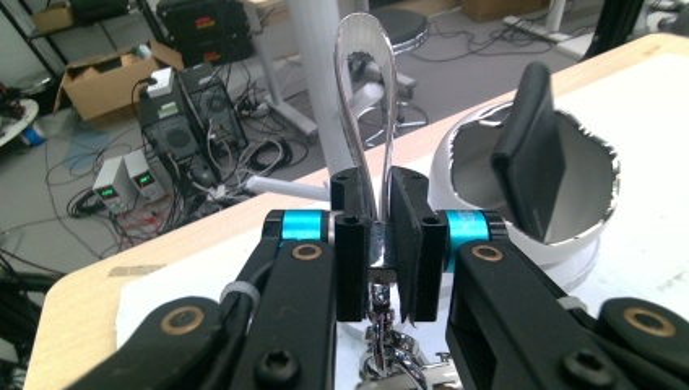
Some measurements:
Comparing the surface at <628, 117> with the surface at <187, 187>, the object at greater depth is the surface at <187, 187>.
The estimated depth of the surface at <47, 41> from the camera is 232.4 centimetres.
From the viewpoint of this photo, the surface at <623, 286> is 27.8 centimetres away.
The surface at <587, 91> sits 47.9 centimetres from the camera.
